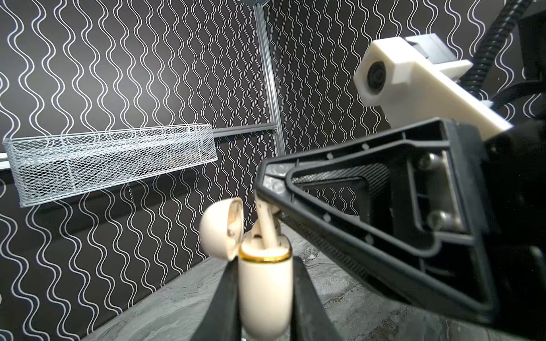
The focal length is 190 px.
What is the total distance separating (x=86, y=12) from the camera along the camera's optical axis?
507mm

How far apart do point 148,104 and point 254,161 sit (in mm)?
465

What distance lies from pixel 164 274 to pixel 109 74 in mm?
570

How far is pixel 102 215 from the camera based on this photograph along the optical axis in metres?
0.50

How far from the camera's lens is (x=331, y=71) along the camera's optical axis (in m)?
0.76

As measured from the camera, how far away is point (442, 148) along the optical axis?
7.4 centimetres

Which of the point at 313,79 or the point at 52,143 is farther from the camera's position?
the point at 313,79

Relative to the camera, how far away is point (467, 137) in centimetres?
7.7

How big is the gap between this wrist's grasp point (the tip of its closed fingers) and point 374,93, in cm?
12.7

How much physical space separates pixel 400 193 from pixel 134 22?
79.8 centimetres

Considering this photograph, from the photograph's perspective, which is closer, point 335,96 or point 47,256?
point 47,256

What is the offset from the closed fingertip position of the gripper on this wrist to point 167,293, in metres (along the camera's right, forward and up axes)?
(-0.273, 0.423, -0.289)

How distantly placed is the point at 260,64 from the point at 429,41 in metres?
0.93

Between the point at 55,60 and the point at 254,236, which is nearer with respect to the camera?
the point at 254,236

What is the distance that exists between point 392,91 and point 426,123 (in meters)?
0.05

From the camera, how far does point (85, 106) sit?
1.605 ft

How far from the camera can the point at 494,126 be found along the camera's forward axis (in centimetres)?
8.2

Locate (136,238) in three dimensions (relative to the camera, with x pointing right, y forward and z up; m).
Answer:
(-0.378, 0.547, -0.212)

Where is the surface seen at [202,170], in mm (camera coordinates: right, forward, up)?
(-245, 712, -37)

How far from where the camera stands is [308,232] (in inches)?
3.24

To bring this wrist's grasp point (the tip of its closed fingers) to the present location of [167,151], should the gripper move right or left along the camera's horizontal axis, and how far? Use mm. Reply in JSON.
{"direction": "left", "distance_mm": 259}

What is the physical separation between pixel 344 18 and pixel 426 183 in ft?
2.63

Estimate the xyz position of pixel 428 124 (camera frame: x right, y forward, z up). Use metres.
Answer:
(0.068, 0.081, 0.014)

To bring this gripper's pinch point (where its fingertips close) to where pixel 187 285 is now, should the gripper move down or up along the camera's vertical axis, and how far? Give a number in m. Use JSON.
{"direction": "down", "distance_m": 0.278}

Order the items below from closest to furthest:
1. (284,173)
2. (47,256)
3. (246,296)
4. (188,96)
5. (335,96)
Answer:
(246,296), (284,173), (47,256), (188,96), (335,96)

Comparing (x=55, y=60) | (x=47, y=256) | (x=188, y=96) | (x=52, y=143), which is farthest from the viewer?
(x=188, y=96)

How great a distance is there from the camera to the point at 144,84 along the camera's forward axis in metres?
0.59
